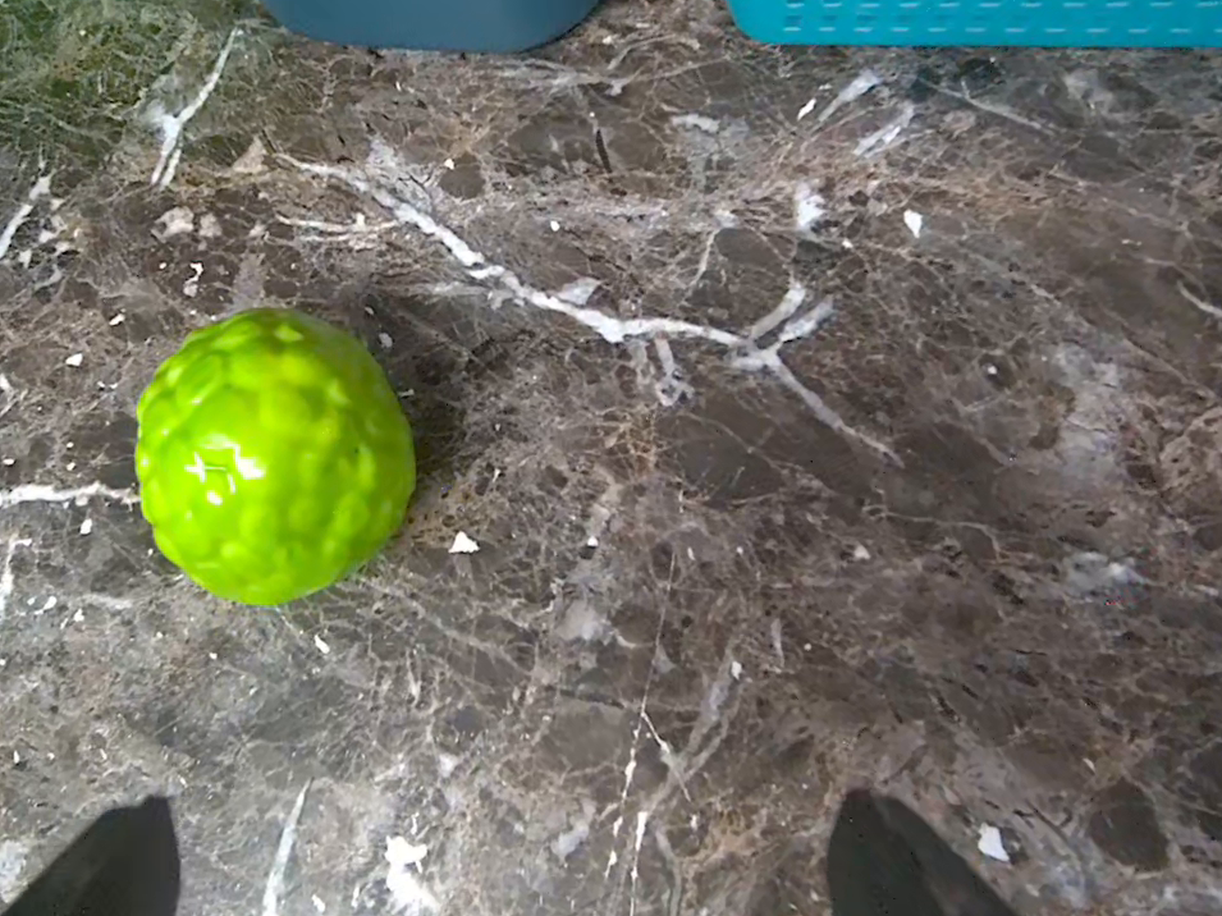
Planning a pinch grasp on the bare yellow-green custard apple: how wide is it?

The bare yellow-green custard apple: about 0.069 meters.

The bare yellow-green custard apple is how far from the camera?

Roughly 0.207 meters from the viewpoint.

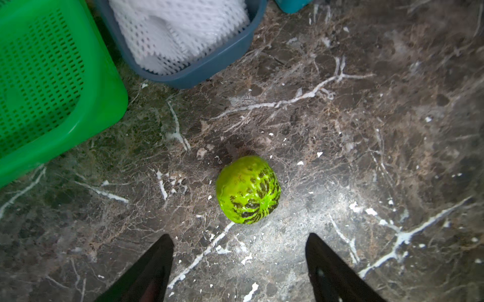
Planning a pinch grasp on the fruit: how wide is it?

The fruit: about 0.065 meters.

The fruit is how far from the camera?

Roughly 0.165 meters from the viewpoint.

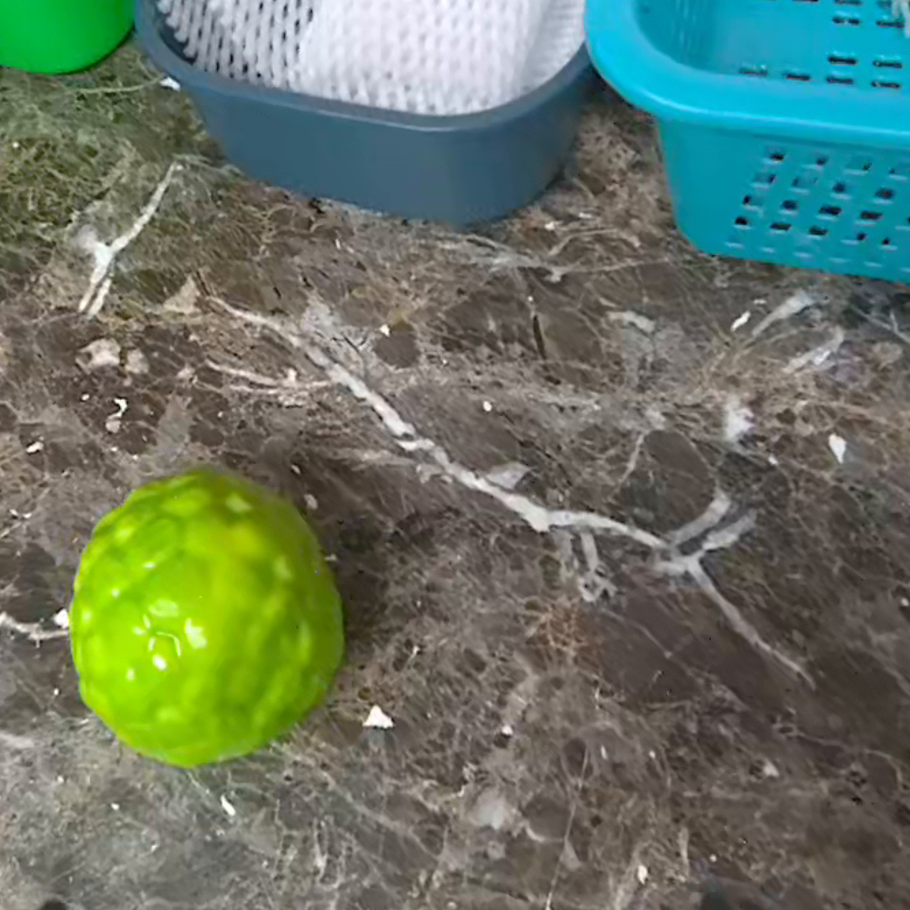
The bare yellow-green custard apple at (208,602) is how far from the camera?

Roughly 0.226 meters from the viewpoint.

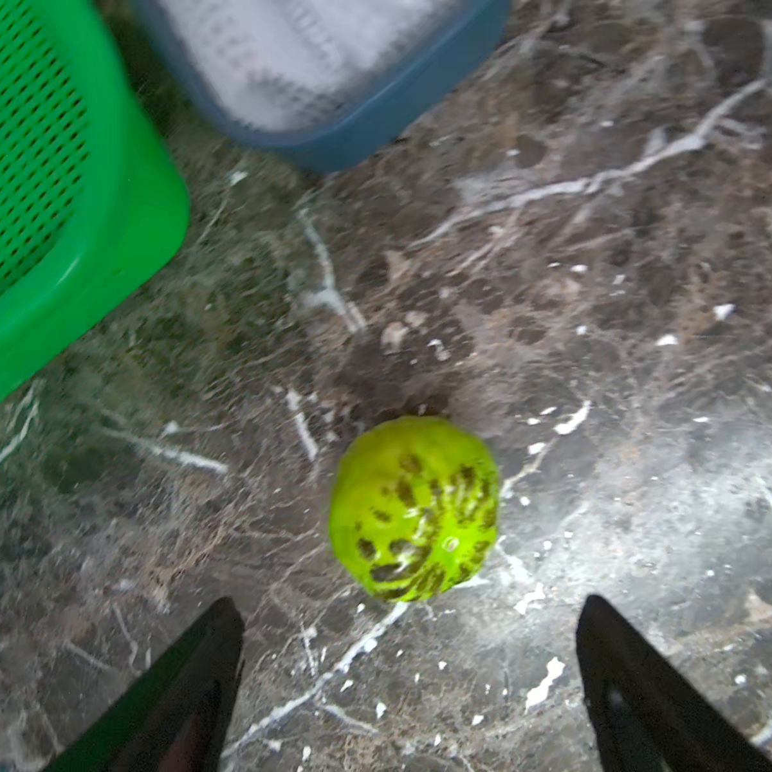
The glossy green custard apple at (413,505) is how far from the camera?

Roughly 0.160 meters from the viewpoint.

